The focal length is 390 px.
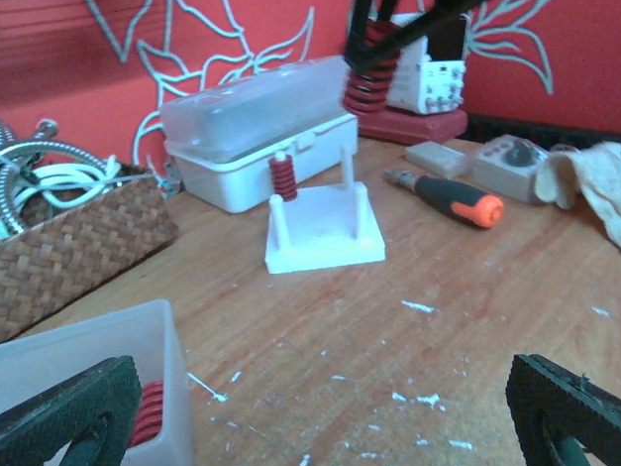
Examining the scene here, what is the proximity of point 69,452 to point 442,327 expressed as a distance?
27.2cm

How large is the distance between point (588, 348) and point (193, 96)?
0.50 metres

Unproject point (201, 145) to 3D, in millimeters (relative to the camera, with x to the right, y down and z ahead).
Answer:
(-132, -106, 474)

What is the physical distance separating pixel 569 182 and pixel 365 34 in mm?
331

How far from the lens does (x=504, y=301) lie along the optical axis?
31.6 centimetres

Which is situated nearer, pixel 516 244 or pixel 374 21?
pixel 374 21

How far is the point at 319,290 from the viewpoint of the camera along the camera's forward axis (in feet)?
1.18

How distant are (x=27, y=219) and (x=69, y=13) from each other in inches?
10.28

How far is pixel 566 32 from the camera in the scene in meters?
0.55

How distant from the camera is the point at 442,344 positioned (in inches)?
11.33

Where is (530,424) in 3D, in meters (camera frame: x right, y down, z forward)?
(0.049, 0.042, 0.083)

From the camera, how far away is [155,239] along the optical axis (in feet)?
1.40

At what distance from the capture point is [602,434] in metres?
0.06

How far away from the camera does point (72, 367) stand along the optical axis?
26.1 cm

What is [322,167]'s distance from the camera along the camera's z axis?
1.902 ft

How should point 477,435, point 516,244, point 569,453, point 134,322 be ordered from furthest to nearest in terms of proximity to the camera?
point 516,244, point 134,322, point 477,435, point 569,453

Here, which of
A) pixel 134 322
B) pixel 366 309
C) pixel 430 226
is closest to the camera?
pixel 134 322

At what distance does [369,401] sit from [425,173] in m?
0.37

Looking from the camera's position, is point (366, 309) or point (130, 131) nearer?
point (366, 309)

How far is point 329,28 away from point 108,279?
0.60 m

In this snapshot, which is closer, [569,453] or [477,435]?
[569,453]

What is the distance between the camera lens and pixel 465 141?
632 mm

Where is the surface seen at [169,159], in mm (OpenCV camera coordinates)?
(-215, -113, 597)
